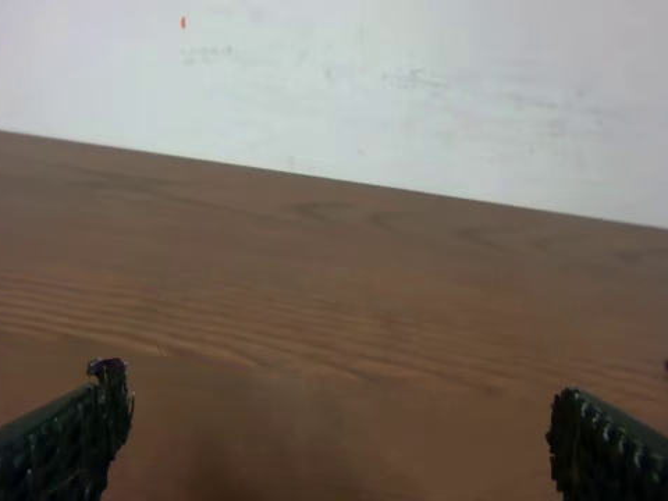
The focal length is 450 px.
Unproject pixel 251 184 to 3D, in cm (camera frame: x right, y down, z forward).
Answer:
(-10.2, -8.2, 56.1)

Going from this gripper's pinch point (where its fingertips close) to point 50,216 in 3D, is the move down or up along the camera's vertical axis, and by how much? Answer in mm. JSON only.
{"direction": "up", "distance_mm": 67}

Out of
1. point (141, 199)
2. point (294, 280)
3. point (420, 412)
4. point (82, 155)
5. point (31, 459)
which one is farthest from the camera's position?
point (82, 155)

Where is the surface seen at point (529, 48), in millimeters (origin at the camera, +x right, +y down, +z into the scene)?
(226, -233, 515)

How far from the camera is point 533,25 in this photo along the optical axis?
503 mm

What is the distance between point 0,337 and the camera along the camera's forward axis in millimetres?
307

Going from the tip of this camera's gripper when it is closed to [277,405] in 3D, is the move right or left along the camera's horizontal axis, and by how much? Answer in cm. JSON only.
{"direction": "left", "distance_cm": 3.7}

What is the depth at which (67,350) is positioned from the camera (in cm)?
30.7

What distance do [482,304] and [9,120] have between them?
62.5 cm

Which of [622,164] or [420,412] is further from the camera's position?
[622,164]

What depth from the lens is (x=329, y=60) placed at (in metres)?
0.532

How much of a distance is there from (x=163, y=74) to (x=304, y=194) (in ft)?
0.734

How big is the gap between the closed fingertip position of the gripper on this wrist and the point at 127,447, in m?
0.212

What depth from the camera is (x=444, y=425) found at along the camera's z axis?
296mm

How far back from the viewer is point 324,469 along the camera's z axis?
0.849 ft

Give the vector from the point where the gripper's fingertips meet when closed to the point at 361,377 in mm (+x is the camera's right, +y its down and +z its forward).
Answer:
(19, 57, 226)

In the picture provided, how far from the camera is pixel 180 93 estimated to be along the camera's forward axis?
1.839 ft

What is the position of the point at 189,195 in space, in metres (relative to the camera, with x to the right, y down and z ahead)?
(-0.163, -0.062, 0.514)

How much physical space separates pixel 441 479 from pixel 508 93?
17.80 inches

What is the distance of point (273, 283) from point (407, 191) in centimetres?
27.7

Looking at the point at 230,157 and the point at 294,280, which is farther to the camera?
the point at 230,157

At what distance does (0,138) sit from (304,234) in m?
0.423

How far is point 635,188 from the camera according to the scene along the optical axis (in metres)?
0.596

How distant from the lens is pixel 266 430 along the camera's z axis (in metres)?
0.276

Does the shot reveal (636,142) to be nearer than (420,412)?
No

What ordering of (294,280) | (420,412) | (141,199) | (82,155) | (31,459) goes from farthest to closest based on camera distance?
1. (82,155)
2. (141,199)
3. (294,280)
4. (420,412)
5. (31,459)

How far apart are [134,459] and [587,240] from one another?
21.39 inches
